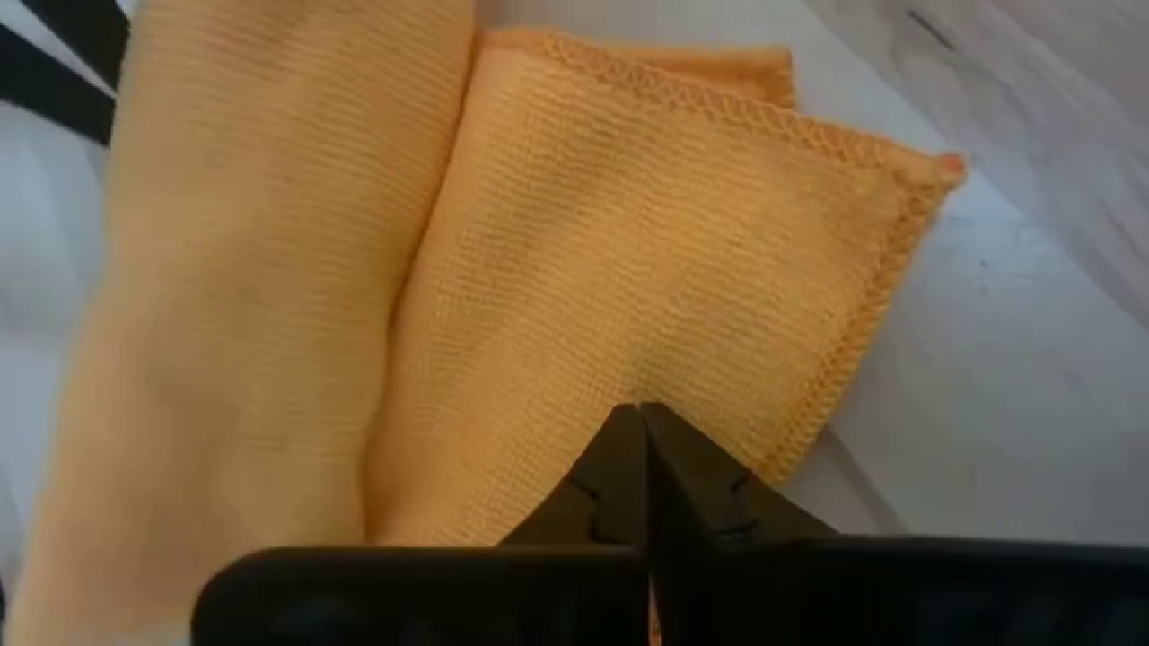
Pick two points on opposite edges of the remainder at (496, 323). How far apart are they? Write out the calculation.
True span ≈ 14.9 cm
Edges: (85, 323), (877, 323)
Span in the image = 877 − 85 = 792 px
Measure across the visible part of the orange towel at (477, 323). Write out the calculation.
True span ≈ 14.9 cm
Edges: (85, 323), (875, 323)
Span in the image = 875 − 85 = 790 px
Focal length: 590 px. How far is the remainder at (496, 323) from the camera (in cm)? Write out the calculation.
Distance from the camera = focal length × true span ÷ span in the image = 590 × 14.9 ÷ 792 = 11.1 cm
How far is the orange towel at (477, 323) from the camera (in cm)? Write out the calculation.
Distance from the camera = focal length × true span ÷ span in the image = 590 × 14.9 ÷ 790 = 11.1 cm
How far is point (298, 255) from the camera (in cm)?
11.3
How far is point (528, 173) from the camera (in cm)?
11.5
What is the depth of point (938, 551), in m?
0.035
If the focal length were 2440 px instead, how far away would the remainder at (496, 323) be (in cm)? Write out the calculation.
Distance from the camera = focal length × true span ÷ span in the image = 2440 × 14.9 ÷ 792 = 45.9 cm
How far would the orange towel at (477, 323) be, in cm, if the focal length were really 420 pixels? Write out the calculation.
Distance from the camera = focal length × true span ÷ span in the image = 420 × 14.9 ÷ 790 = 7.9 cm
